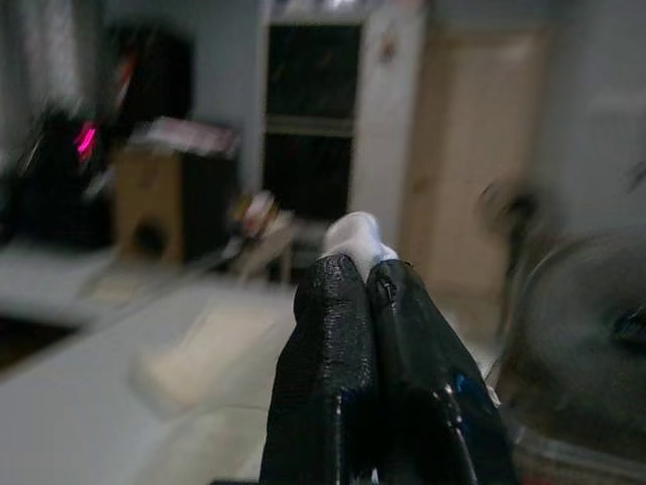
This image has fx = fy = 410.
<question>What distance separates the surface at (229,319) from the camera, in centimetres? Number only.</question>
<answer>78.0</answer>
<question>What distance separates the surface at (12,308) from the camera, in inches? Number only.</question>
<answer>33.2</answer>
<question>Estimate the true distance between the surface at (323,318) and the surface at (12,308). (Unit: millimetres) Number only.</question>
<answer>1022</answer>
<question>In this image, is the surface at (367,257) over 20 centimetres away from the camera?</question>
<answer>No.</answer>
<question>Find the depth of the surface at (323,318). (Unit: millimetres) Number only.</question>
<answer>67</answer>
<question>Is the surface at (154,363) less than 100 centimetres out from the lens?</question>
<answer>Yes.</answer>
